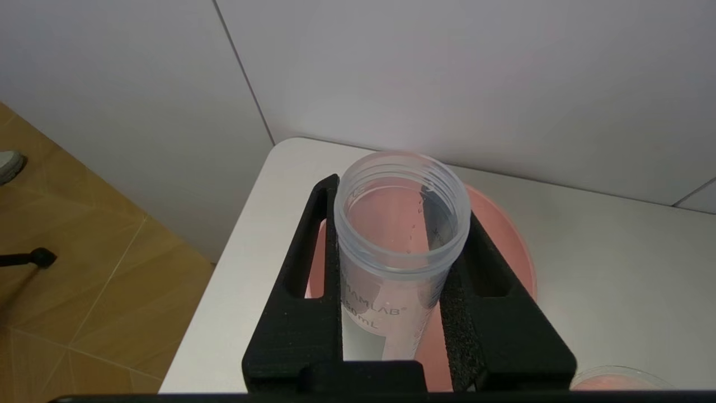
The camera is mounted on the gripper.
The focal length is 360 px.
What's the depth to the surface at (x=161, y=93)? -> 38.5cm
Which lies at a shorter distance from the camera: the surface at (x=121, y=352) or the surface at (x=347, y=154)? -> the surface at (x=347, y=154)
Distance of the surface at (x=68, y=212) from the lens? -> 130.7cm
